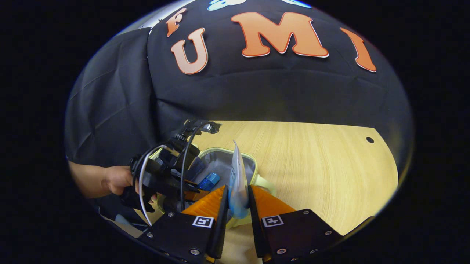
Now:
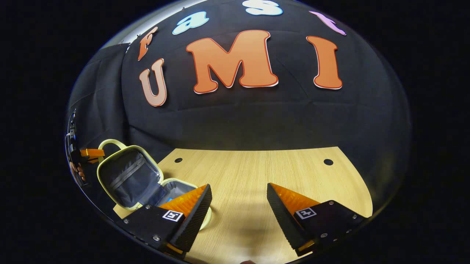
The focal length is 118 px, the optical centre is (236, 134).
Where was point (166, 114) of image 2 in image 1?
[204, 80]
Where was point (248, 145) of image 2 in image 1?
[295, 115]
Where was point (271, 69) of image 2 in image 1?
[321, 43]
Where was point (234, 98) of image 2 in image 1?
[287, 63]
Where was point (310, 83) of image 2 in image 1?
[353, 62]
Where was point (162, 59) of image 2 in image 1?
[202, 28]
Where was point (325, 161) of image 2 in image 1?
[367, 139]
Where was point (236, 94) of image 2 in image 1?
[288, 60]
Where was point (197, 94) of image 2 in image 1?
[245, 57]
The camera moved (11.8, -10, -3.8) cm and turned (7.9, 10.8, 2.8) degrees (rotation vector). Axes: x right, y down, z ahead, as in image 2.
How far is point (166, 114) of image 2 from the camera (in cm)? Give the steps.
Match in image 1: (204, 80)
Lens distortion: too large to triangulate
Estimated depth ≈ 56.8 cm
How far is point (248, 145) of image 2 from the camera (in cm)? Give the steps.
Match in image 1: (295, 115)
Lens distortion: too large to triangulate
Estimated depth ≈ 60.9 cm
